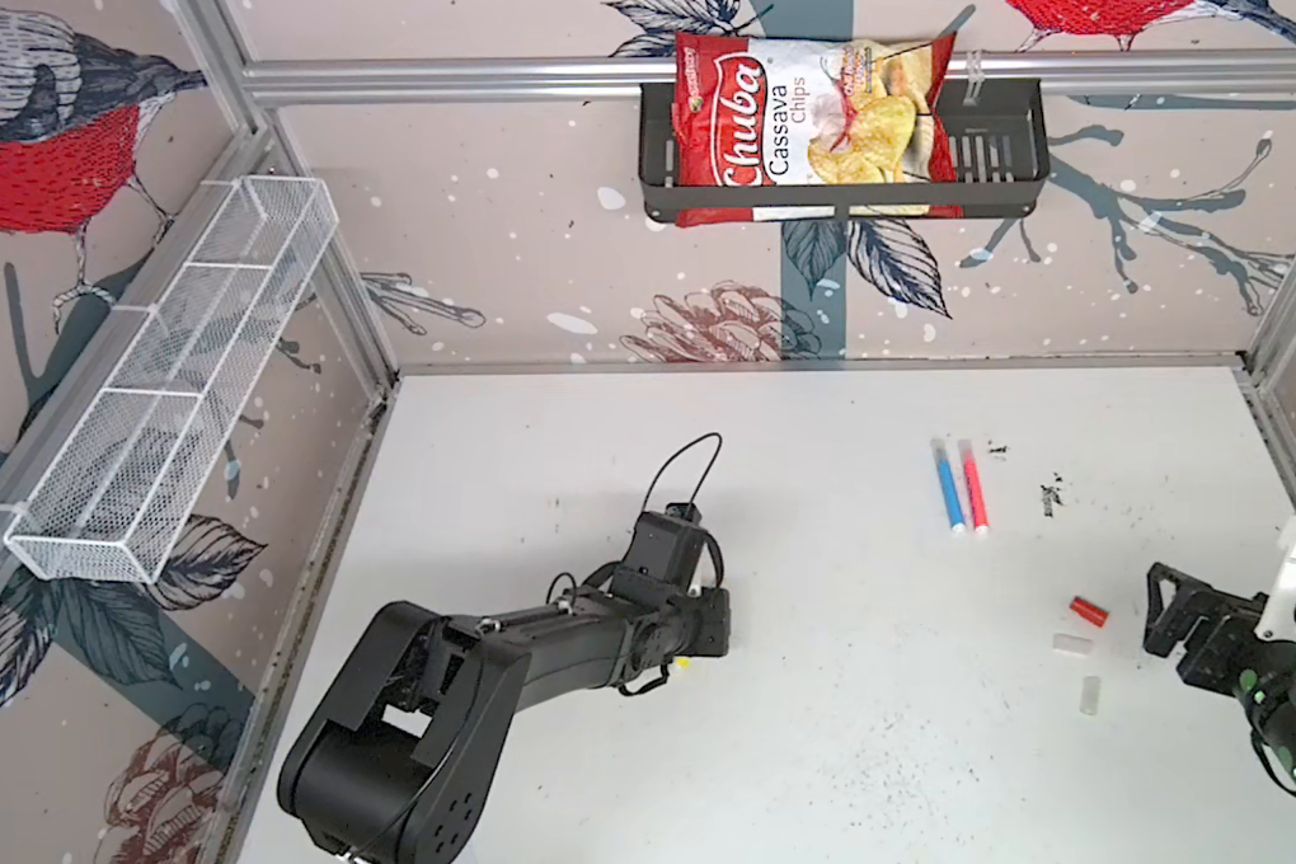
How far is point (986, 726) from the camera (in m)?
0.924
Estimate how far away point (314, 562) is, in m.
1.107
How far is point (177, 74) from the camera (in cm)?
88.0
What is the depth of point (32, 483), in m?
0.659
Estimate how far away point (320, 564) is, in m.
1.104
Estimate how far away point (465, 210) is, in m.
1.100
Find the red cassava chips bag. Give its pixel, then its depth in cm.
(752, 108), 88.8 cm
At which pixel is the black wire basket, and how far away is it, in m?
(1000, 132), 0.961 m
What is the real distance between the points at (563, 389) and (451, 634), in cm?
74.1
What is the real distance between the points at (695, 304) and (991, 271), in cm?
38.4
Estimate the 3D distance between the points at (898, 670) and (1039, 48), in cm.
66.2
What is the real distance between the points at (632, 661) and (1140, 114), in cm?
78.9
